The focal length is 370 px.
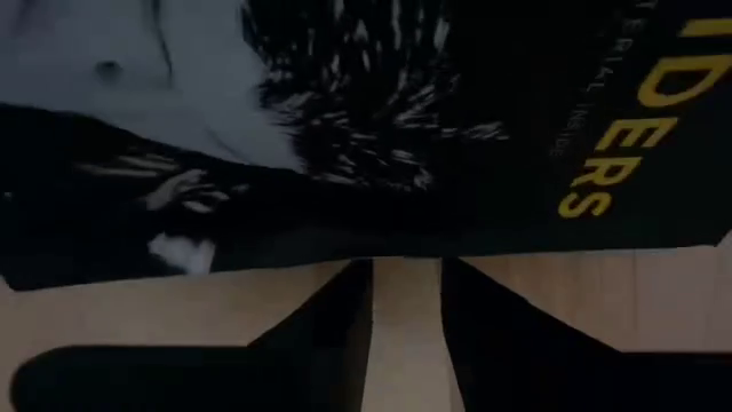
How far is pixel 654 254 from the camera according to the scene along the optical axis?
0.125m

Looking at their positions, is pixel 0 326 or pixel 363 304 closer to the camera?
pixel 363 304

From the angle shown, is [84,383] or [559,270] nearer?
[84,383]

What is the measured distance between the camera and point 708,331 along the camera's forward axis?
0.125 metres

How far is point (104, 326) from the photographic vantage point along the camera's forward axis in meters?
0.133

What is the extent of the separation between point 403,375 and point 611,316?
0.244 ft

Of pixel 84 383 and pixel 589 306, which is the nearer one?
pixel 84 383

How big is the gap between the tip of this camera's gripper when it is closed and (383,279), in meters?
0.021

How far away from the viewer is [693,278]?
124 millimetres

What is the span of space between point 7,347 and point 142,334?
0.165 ft

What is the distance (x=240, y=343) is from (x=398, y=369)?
56mm

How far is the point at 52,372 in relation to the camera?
0.035 metres

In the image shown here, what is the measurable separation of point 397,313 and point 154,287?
8.7 centimetres

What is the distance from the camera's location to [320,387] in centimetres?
4.5

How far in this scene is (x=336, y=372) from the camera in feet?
0.177

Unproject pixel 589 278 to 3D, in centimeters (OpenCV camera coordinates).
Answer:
(7.6, 2.4, 12.6)

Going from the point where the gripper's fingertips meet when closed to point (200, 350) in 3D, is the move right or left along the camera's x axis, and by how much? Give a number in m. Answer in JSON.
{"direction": "left", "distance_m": 0.027}

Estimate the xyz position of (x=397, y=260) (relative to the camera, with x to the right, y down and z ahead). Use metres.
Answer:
(0.010, 0.018, 0.129)

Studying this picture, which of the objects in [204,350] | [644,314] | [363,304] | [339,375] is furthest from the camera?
[644,314]

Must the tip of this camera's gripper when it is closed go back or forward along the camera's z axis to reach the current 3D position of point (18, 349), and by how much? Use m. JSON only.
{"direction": "forward", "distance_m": 0.025}

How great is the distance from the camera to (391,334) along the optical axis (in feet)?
0.423

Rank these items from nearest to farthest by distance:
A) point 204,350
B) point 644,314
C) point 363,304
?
point 204,350 < point 363,304 < point 644,314

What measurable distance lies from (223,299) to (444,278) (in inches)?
3.16

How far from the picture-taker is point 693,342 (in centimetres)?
12.5

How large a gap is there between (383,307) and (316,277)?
0.026 metres

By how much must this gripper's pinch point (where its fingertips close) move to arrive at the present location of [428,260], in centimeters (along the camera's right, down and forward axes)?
(1.1, 0.0, 1.9)

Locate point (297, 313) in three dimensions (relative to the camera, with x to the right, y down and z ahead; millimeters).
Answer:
(-13, 20, 69)
